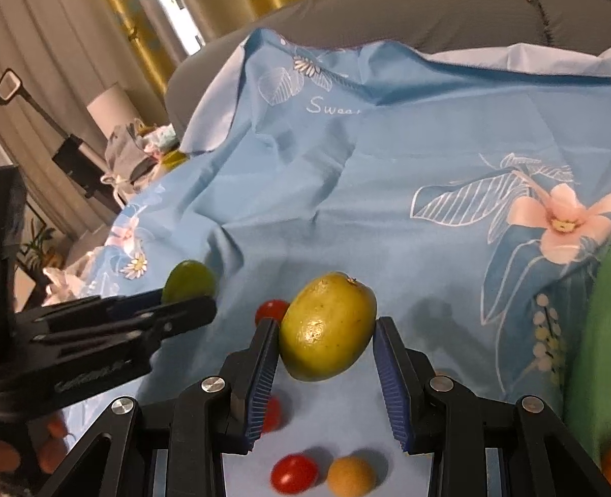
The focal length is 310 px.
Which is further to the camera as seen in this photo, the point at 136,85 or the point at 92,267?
the point at 136,85

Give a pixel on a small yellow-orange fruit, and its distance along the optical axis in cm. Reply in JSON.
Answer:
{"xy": [350, 475], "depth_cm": 13.2}

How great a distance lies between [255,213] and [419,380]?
10.37 inches

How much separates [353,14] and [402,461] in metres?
0.560

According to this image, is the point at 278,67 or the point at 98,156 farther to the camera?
the point at 98,156

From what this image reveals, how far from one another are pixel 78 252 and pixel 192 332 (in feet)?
7.039

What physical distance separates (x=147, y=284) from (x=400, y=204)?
1.003 feet

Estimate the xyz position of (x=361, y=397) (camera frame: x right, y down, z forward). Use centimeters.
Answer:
(3.4, 9.4, 18.0)

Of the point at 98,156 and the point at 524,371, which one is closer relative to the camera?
the point at 524,371

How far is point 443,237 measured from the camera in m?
0.225

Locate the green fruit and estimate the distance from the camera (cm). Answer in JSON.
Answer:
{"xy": [188, 280], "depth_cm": 18.6}

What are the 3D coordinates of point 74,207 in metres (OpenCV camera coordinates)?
(-1.589, -0.269, 1.711)

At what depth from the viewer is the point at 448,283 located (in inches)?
8.11

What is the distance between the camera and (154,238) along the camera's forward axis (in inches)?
15.38

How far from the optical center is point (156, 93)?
3.471 feet

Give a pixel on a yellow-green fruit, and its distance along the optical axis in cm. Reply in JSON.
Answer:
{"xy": [329, 325], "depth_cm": 10.6}

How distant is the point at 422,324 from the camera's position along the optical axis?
0.196 meters

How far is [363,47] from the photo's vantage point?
386mm

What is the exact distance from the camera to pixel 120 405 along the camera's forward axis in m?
0.066

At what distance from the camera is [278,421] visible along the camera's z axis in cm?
18.3
